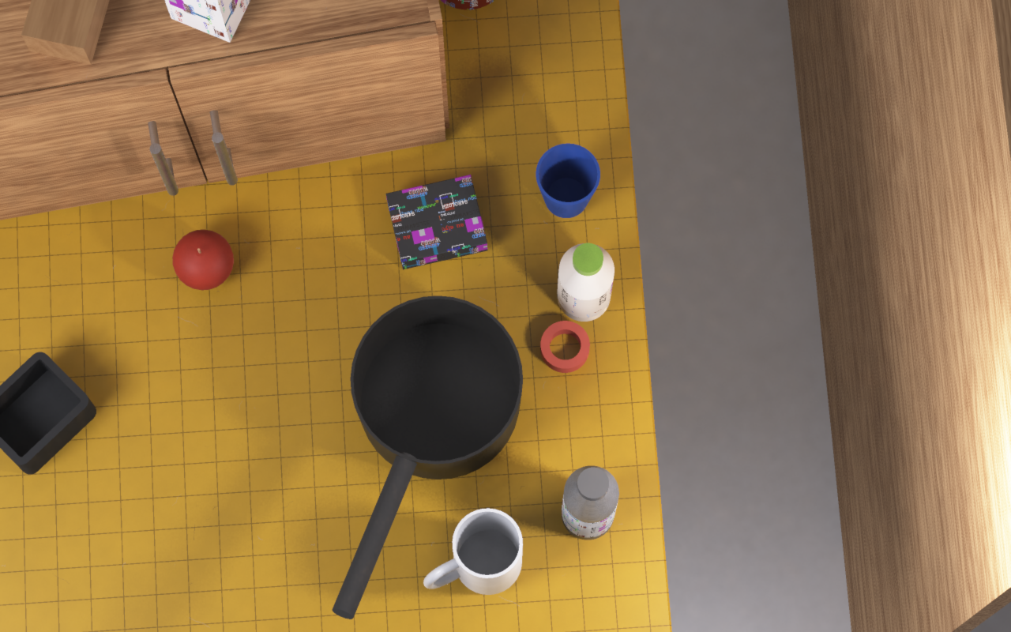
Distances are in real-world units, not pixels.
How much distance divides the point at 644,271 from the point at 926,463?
818 mm

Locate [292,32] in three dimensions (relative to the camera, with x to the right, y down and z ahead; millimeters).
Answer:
(-197, -262, 2392)

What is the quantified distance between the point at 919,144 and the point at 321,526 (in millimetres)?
717

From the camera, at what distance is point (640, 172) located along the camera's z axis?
347.6 centimetres

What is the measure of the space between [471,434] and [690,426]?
819 millimetres

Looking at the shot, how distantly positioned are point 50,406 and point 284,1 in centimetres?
51.6

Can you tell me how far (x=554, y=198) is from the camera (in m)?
2.682

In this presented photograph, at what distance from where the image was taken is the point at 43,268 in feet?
8.751

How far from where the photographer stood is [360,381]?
8.568ft

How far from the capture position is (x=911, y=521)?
110.49 inches

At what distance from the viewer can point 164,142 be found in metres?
2.540

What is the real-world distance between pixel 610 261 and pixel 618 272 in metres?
0.110

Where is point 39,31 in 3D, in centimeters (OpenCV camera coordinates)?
(-42.4, -25.8, 234.6)

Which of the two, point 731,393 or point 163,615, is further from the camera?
point 731,393

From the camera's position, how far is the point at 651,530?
8.530 feet

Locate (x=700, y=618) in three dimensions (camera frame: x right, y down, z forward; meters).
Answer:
(0.252, 0.389, 3.328)

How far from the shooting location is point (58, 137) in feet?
8.104

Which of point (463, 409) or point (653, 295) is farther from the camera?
point (653, 295)

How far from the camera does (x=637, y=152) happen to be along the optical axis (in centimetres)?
348.3

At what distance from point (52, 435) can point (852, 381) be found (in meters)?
1.063
